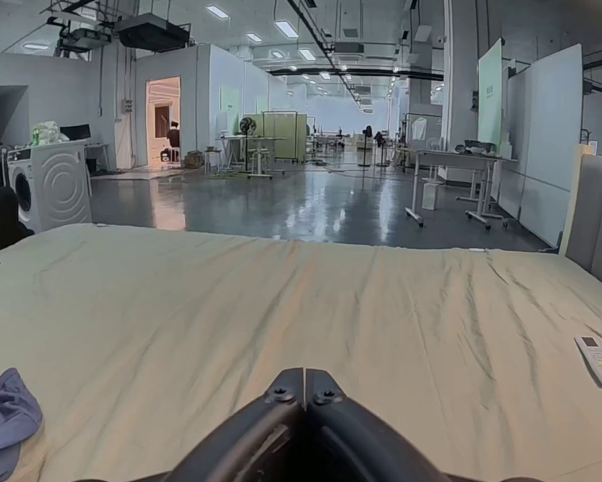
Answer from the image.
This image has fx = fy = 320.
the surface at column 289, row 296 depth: 0.66 metres
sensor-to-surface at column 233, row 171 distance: 6.19 metres
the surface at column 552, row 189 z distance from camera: 2.22 metres
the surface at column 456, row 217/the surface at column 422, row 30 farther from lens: The surface at column 422, row 30
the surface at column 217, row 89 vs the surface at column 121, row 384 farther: The surface at column 217, row 89
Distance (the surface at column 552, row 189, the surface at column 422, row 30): 5.40 metres
